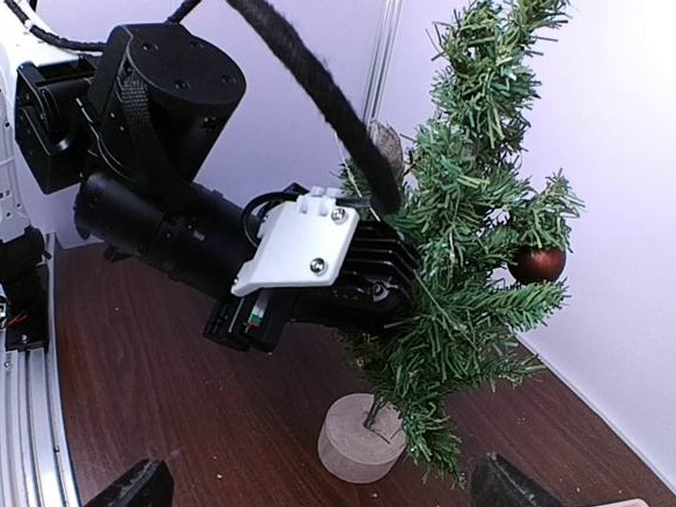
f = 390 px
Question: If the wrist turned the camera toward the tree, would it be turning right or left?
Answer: Right.

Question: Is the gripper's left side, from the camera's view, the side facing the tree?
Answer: No.

